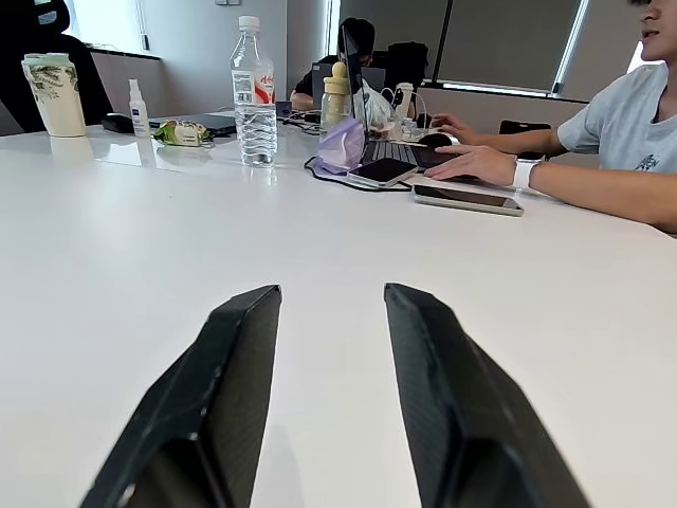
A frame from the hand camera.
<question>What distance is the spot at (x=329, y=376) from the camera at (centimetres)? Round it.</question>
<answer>approximately 19 centimetres</answer>
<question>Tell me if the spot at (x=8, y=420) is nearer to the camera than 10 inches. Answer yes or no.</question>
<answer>yes</answer>
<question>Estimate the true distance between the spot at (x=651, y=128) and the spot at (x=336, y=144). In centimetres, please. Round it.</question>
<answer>approximately 69 centimetres</answer>
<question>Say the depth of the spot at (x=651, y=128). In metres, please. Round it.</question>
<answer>approximately 0.68 metres</answer>
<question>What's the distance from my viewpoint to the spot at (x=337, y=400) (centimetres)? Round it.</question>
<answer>approximately 18 centimetres</answer>
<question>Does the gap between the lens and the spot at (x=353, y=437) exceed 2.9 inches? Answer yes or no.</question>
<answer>yes</answer>
